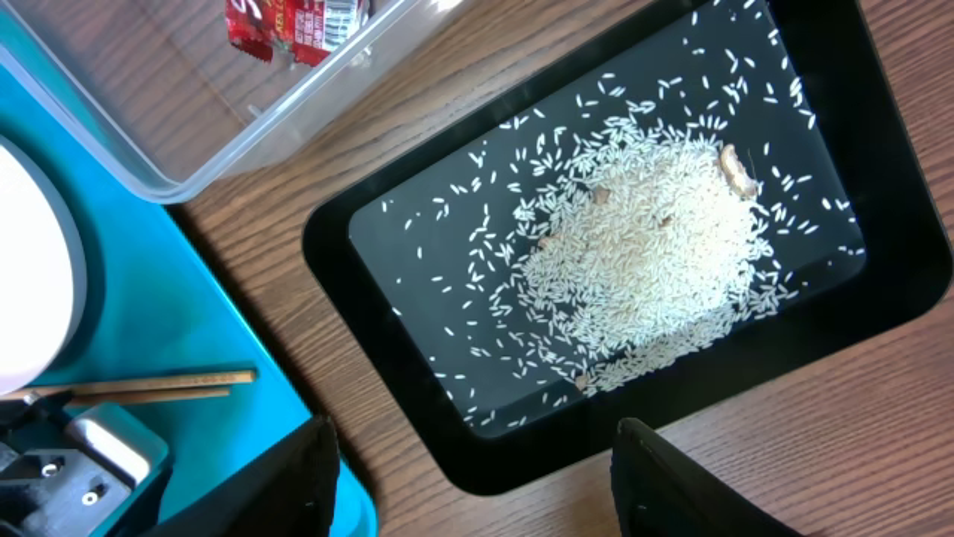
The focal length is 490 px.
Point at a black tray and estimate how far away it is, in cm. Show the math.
Pixel: (883, 285)
Edges: (359, 341), (896, 112)
Apparent span = √((896 − 359)² + (341 − 112)²) = 584 px
Real span ≈ 28.2 cm
Distance from the camera = focal length × real span / apparent span = 490 × 28.2 / 584 = 23.7 cm
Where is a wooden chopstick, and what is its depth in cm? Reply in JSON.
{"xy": [233, 378], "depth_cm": 31.1}
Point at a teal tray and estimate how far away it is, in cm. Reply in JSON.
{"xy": [164, 327], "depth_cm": 31.2}
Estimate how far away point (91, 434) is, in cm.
21.8
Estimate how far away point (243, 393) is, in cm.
31.9
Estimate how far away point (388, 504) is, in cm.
33.3
